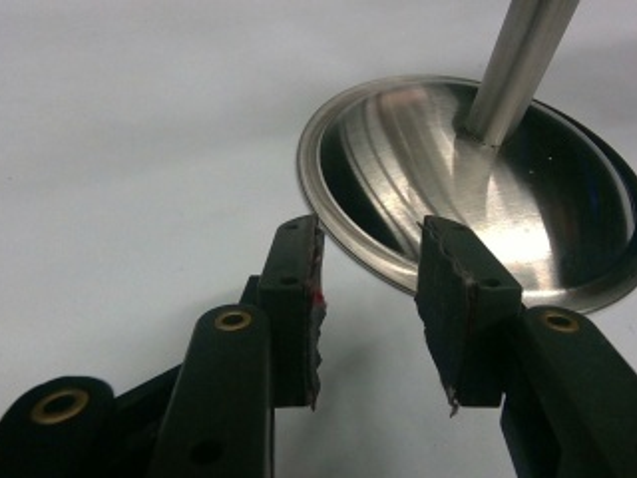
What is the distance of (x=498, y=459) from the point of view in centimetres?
10.8

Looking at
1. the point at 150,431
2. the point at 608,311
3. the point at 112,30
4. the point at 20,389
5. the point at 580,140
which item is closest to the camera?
the point at 150,431

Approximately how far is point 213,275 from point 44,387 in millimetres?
79

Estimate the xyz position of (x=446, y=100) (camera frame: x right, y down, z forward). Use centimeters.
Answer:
(6.3, -6.8, 20.9)

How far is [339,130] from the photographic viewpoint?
0.616 ft

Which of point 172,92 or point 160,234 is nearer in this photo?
point 160,234

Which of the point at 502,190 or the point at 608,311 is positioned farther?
the point at 502,190

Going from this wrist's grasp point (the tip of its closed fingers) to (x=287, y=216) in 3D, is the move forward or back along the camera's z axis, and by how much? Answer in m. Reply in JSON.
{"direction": "forward", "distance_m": 0.049}

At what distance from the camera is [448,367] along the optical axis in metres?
0.078

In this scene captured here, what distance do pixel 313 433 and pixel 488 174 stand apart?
4.70 inches

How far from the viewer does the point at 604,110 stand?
225 millimetres

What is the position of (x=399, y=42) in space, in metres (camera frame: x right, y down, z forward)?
(0.049, -0.119, 0.260)

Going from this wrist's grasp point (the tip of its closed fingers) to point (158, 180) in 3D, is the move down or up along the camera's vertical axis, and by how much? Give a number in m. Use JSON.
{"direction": "up", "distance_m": 0.025}

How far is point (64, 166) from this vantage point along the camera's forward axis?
170 mm

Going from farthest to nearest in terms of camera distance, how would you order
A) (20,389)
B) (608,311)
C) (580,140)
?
(580,140)
(608,311)
(20,389)

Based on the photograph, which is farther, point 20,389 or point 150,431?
point 20,389

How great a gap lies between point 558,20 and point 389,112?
0.081m

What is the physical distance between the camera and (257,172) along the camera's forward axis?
0.175 meters

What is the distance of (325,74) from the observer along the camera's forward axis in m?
0.230

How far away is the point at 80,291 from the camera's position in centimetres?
13.4

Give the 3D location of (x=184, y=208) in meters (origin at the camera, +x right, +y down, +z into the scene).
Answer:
(-0.049, -0.011, 0.159)

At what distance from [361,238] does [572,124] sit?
0.130 meters

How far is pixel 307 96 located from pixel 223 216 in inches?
3.48

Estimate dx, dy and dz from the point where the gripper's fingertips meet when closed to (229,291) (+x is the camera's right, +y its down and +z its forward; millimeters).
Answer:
(-41, 14, 25)

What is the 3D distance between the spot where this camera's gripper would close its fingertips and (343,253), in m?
0.038

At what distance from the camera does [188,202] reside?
0.528 ft

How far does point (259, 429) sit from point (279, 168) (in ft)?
0.446
